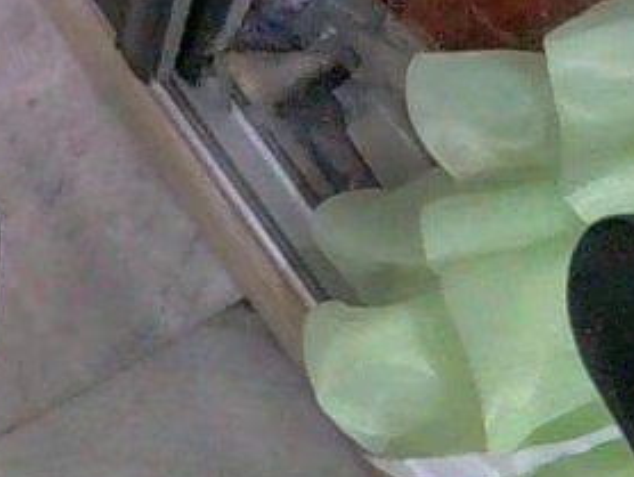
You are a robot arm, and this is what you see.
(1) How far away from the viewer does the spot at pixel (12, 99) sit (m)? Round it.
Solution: 0.66 metres
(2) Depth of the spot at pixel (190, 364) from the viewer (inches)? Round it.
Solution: 26 inches
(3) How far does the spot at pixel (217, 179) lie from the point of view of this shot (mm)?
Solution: 635 millimetres
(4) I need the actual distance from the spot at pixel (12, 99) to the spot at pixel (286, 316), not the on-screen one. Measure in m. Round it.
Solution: 0.26 metres
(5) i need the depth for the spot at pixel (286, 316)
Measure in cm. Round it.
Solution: 66 centimetres
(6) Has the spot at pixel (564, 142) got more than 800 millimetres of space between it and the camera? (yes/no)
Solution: no
